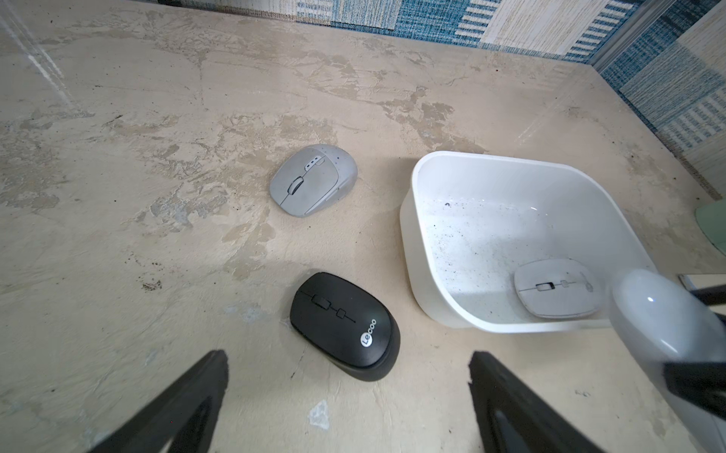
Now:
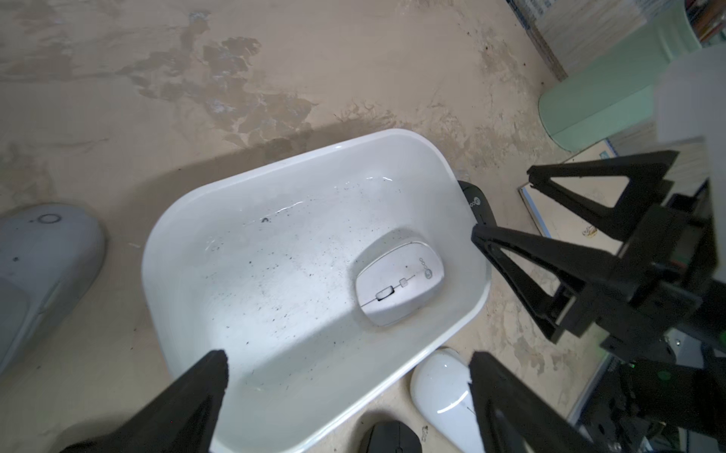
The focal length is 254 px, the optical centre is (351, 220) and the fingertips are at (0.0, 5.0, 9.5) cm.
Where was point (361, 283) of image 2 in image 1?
[520, 273]
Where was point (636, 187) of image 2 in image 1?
out of view
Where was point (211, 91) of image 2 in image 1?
[423, 125]
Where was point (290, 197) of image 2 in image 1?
[468, 195]
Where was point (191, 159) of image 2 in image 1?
[406, 155]
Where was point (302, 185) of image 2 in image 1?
[479, 188]
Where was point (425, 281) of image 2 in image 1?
[586, 292]
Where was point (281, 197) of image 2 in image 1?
[463, 192]
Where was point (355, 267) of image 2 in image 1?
[511, 264]
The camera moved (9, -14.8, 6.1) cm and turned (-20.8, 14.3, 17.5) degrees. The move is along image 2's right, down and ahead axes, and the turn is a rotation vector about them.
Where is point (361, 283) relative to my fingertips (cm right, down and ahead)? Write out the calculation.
Same point in image 1: (520, 273)
Lens distortion: small
With the camera's turn undone = (520, 273) rotated by (20.8, -14.3, -17.5) degrees = (437, 141)
Shift in y = 141 - 283 = -142 px
Pixels from centre = 141 - 220 = -79 px
Depth = (focal length * move down - pixels from centre * move ahead) / shift = (254 * (-14.8) - (-79) * 6.1) / (-142) = (-3759.2 - (-481.9)) / (-142) = -3277.3 / (-142) = 23.1 cm
Right of the camera: about 0.9 cm
Down from the camera: about 5.4 cm
From the fingertips = (right, down, depth) - fingertips = (0.9, 5.4, 23.1) - (0.0, 5.0, 9.5) = (0.9, 0.4, 13.6) cm
Between the fingers? no
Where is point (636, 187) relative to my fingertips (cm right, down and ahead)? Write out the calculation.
Same point in image 1: out of view, so can't triangulate
Estimated depth: about 17.6 cm
Right of the camera: about 19.8 cm
Down from the camera: about -2.1 cm
From the fingertips = (right, down, depth) - fingertips = (19.8, -2.1, 17.6) - (0.0, 5.0, 9.5) = (19.8, -7.1, 8.1) cm
Between the fingers? no
